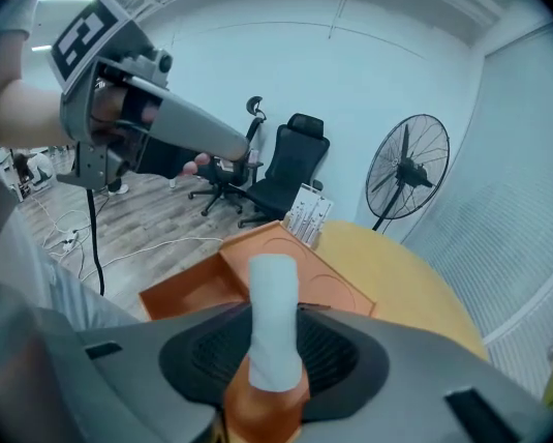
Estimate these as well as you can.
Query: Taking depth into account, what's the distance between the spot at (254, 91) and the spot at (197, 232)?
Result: 163.6 cm
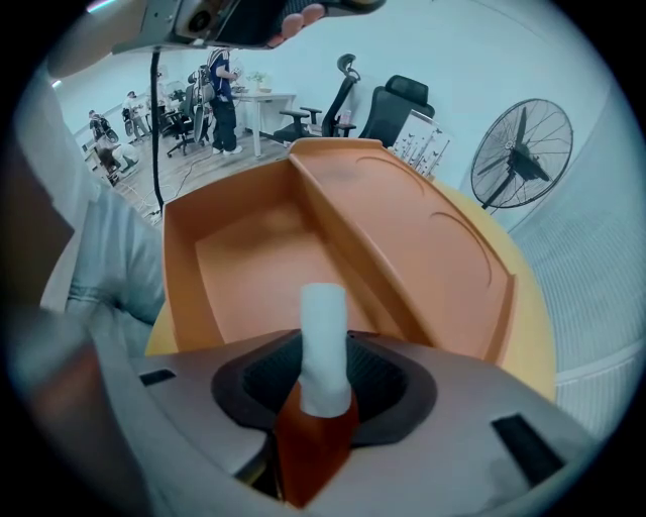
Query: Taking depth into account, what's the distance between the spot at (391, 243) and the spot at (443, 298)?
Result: 5.2 cm
